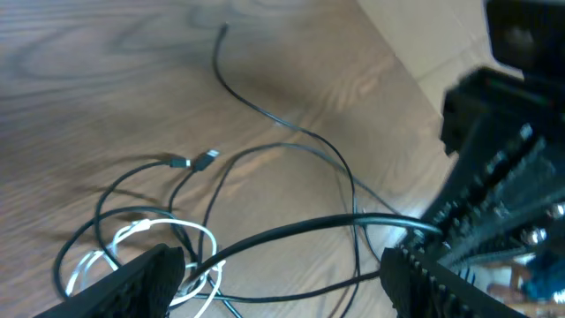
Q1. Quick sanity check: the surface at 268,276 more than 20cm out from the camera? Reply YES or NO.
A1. YES

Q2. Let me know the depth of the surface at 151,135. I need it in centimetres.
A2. roughly 35.9cm

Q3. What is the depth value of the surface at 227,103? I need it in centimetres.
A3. roughly 44.1cm

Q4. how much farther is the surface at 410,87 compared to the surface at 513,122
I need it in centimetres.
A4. roughly 67.7cm

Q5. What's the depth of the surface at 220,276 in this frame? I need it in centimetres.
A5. roughly 33.8cm

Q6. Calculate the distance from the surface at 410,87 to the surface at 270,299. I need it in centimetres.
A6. roughly 68.6cm

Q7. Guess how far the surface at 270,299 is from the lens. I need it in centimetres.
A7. roughly 36.4cm

